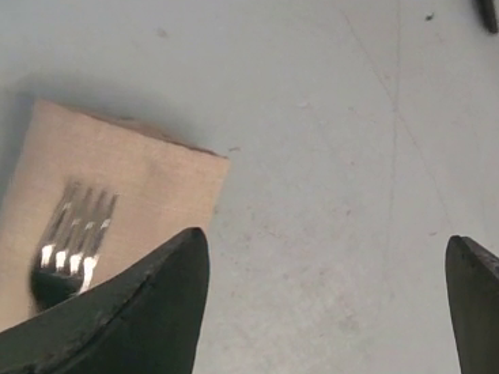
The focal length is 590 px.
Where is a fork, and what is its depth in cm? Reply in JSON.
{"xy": [60, 271], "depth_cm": 27.7}
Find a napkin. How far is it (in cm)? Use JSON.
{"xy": [99, 151], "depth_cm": 27.7}
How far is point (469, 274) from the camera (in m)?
0.123
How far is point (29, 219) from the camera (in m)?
0.270
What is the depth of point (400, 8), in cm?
42.1
